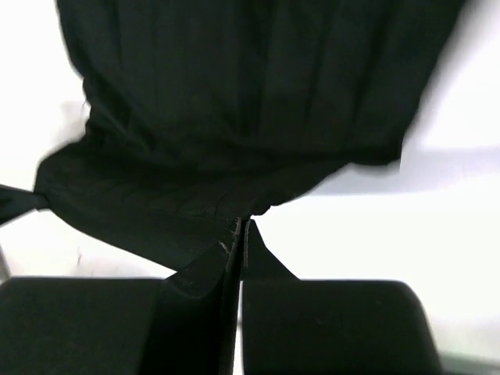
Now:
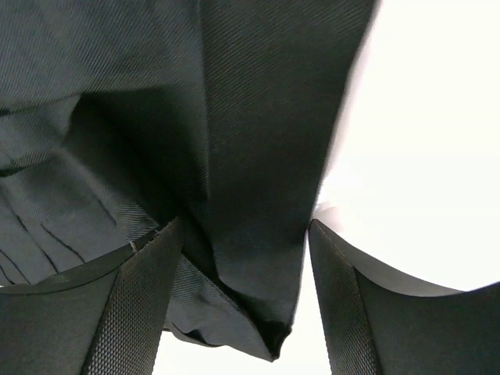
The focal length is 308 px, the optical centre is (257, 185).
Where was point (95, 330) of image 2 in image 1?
on the gripper
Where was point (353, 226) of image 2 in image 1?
out of view
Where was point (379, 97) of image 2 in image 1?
out of view
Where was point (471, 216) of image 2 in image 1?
out of view
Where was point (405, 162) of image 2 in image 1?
out of view
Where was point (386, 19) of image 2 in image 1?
out of view
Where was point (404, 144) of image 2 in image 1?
out of view
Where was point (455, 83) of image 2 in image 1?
out of view
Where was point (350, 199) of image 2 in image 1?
out of view
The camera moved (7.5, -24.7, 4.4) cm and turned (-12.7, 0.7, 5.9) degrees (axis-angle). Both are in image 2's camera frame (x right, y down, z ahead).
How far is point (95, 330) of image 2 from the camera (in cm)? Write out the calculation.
Match in image 1: it moves with the camera, so can't triangulate
Depth ≈ 7.1 cm
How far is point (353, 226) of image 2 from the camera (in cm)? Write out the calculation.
Match in image 1: out of view, so can't triangulate
Depth ≈ 14.2 cm
